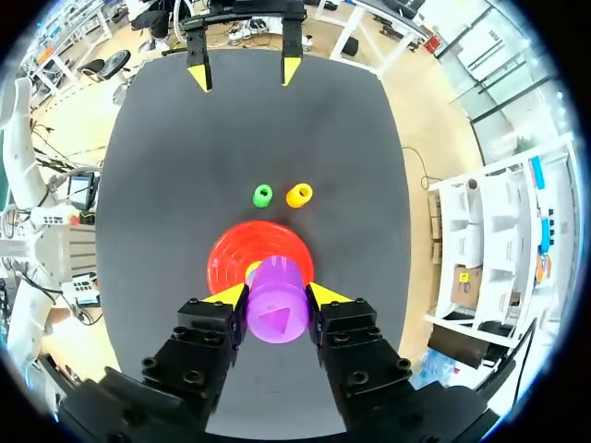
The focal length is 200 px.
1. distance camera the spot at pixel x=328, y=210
Approximately 339 millimeters.
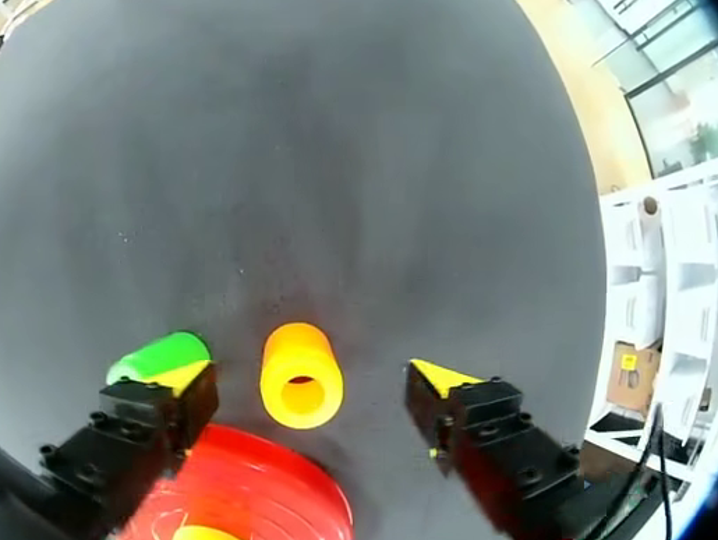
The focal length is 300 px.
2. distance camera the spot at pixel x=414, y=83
Approximately 158 millimeters.
